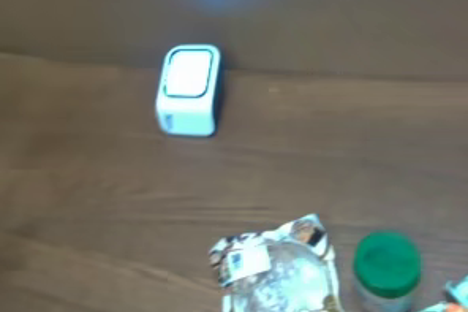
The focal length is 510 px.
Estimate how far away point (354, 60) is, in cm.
78.2
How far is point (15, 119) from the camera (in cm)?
96.9
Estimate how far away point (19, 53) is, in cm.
110.6
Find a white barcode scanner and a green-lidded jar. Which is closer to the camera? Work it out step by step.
White barcode scanner: at (187, 105), depth ≈ 77.8 cm
Green-lidded jar: at (386, 258), depth ≈ 53.1 cm
Compare the depths: 53.1 < 77.8
Closer: green-lidded jar
